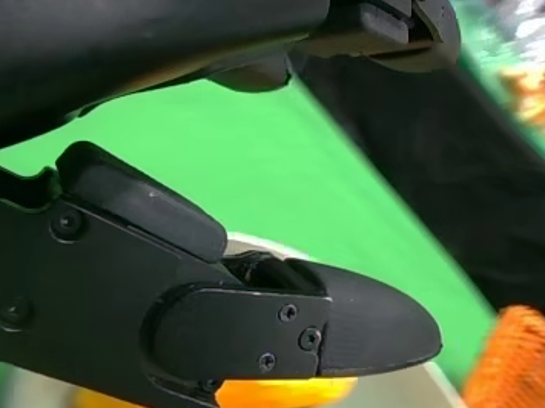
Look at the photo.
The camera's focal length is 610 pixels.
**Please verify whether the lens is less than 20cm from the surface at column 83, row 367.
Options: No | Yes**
Yes

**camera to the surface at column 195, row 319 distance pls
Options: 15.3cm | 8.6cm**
8.6cm

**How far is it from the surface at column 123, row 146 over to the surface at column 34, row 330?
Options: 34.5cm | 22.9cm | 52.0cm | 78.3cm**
34.5cm

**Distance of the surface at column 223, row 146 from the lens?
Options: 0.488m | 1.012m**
0.488m

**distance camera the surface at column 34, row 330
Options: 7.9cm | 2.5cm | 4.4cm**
7.9cm

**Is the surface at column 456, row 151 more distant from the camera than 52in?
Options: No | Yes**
No

